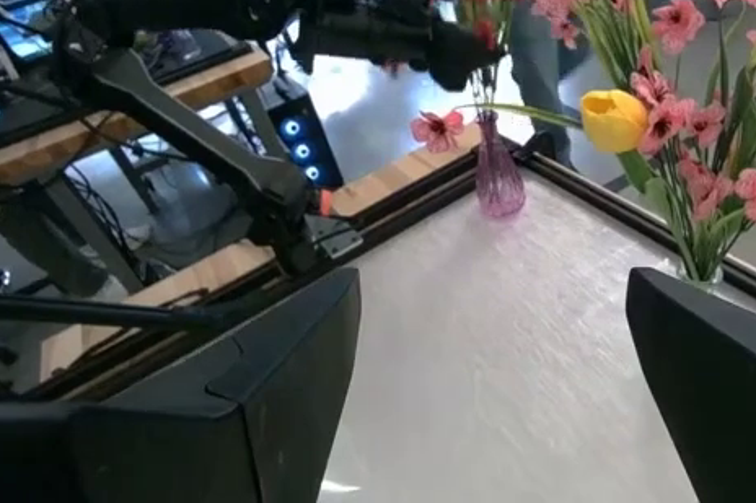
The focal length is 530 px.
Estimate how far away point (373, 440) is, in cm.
52.7
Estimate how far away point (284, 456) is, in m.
0.068
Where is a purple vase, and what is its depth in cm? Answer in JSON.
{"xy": [501, 184], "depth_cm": 75.9}
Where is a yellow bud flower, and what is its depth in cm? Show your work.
Position in the image: (613, 109)
Opposite edges: (582, 121), (647, 121)
Size in pixels = 647 - 582 = 65 px
Real size ≈ 3.5 cm
Depth = focal length · real size / size in pixels = 530 · 3.5 / 65 = 28.5 cm
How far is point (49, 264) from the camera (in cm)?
163.5
